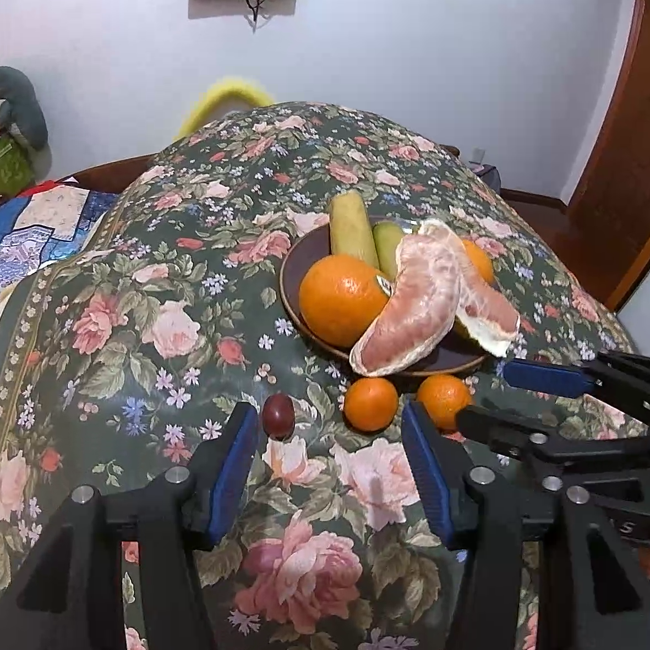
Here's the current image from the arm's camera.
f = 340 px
1. In the robot's view, is the peeled pink pomelo wedge at (418,315) wider than 1 in? Return a boolean.
True
2. Holding the camera still, in which sideways direction must the dark plate at (454,355) be moved to be centred in the image?
left
